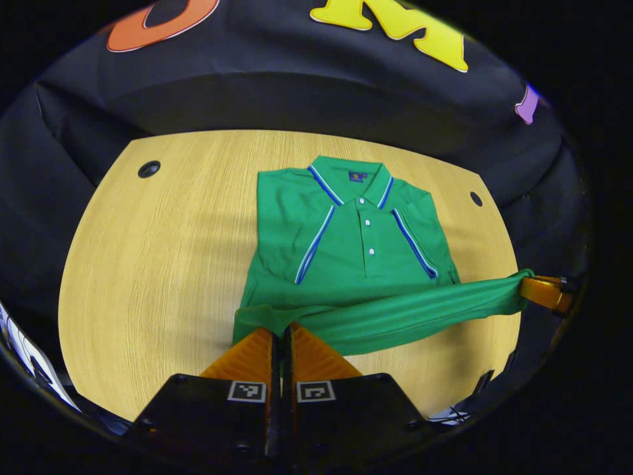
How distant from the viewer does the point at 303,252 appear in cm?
30.9

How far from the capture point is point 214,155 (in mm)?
375

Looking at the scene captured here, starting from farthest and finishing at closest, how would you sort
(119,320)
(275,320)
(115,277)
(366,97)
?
(366,97) > (115,277) > (119,320) > (275,320)

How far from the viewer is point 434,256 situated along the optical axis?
34.1cm

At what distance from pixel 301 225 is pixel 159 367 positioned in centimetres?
33.5

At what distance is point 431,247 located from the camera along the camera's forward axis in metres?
0.349

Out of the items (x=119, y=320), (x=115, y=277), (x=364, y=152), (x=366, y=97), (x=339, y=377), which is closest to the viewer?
(x=339, y=377)

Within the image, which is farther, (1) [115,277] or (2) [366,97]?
(2) [366,97]

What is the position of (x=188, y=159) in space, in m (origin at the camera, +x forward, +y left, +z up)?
(0.358, 0.261, 0.191)

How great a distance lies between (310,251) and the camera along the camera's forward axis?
31.1cm

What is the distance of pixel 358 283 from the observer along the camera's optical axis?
0.299m

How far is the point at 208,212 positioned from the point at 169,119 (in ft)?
0.955

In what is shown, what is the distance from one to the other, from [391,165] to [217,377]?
0.515 metres

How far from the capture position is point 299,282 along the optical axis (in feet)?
0.930

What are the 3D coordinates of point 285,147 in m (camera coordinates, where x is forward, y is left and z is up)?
(0.418, 0.062, 0.223)

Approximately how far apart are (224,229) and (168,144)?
1.076 ft

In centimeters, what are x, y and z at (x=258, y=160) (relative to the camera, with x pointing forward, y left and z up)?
(38.7, 11.3, 17.7)

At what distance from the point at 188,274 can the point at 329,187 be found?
11.48 inches

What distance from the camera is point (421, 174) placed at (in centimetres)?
46.1

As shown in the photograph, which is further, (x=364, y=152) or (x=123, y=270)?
(x=364, y=152)

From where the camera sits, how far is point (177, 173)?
1.110 feet

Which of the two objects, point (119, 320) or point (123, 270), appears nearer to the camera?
point (119, 320)

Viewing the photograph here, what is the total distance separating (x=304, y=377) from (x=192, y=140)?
0.534 m
